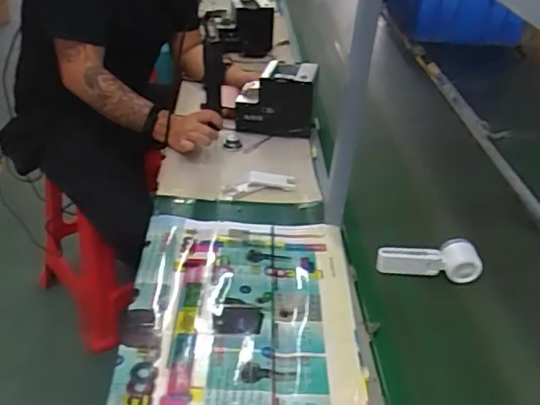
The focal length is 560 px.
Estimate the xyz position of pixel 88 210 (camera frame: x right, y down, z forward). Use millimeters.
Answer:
(-432, 20, 1346)

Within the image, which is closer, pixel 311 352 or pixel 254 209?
pixel 311 352

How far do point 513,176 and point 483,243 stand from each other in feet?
1.013

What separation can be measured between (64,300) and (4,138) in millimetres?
508

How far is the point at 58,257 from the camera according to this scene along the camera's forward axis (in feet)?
5.330

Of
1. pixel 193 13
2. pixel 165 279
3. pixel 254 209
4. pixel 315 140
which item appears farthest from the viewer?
pixel 193 13

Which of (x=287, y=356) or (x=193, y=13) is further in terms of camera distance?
(x=193, y=13)

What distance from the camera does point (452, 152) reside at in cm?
141.6

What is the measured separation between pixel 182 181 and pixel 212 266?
261 mm

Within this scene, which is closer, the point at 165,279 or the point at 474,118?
the point at 165,279

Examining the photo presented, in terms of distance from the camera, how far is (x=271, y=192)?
113.3 cm

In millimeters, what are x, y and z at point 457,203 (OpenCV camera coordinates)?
(410, 3, 1228)

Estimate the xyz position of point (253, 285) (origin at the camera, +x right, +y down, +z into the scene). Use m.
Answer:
(-0.027, 0.133, 0.904)

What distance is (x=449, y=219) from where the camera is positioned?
1.179 metres

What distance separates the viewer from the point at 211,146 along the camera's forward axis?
1211 mm

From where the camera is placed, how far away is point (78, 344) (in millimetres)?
1624

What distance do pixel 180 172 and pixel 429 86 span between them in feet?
2.952

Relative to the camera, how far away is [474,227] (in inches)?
44.61

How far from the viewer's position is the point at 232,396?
0.731 meters

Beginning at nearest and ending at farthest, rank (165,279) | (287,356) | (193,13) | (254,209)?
1. (287,356)
2. (165,279)
3. (254,209)
4. (193,13)

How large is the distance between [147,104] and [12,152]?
1.588 feet

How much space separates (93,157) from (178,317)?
79.1 centimetres

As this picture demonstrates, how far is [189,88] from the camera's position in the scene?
4.977ft
